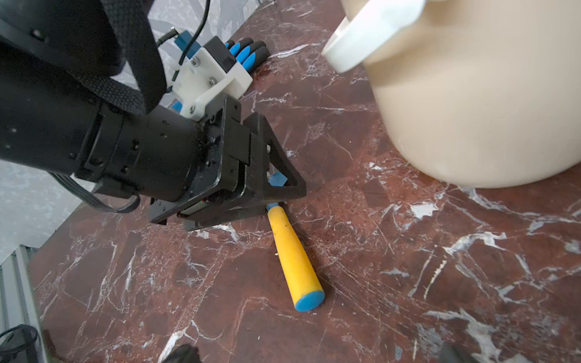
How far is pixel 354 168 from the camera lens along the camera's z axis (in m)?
0.279

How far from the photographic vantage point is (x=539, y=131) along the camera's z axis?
0.140 meters

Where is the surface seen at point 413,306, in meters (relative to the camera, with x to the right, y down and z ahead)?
(0.091, 0.086, 0.184)

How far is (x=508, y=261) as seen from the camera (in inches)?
6.72

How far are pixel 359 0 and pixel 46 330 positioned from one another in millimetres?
500

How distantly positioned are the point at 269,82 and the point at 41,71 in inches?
13.55

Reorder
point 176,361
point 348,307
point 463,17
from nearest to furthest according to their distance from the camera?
point 176,361
point 463,17
point 348,307

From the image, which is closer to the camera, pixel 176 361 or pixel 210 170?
pixel 176 361

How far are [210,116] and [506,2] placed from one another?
0.564 feet

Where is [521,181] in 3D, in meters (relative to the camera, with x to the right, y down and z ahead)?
(0.167, 0.000, 0.179)

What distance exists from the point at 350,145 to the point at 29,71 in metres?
0.245

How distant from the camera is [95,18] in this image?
0.401 feet

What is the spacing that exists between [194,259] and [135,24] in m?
0.246

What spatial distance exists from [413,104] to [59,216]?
26.92 inches

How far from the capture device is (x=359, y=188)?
26.3cm

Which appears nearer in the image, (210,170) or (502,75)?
(502,75)

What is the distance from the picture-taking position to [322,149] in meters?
0.316

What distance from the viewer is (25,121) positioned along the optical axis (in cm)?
13.8

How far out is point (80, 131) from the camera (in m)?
0.150

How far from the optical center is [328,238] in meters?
0.248

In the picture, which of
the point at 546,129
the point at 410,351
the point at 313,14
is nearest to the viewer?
the point at 546,129

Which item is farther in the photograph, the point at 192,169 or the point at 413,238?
the point at 413,238

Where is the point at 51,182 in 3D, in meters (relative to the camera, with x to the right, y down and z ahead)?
(-0.449, 0.005, 0.563)
